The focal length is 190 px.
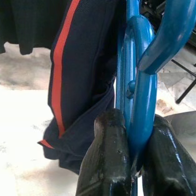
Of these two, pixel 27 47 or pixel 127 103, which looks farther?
pixel 27 47

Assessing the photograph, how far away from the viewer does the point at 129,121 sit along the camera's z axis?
3.09 inches

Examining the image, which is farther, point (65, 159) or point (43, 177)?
point (43, 177)

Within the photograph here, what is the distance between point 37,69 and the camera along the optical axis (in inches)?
40.72

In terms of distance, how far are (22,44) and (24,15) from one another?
15.2cm

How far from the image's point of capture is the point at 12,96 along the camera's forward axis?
0.925m

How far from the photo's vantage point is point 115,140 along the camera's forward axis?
0.065 meters

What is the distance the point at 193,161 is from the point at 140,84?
1.23 inches

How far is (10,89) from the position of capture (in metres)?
0.941

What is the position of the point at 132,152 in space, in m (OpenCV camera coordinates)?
(0.013, 0.020, 0.069)

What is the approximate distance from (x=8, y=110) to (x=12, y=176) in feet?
0.962

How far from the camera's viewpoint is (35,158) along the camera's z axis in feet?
2.652

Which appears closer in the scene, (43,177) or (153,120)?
(153,120)

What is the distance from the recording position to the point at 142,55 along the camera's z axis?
6.2cm

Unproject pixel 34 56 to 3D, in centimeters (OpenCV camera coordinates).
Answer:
(-35.5, -23.4, 107.4)

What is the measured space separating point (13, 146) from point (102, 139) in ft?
2.764

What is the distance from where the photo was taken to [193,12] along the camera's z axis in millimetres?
56
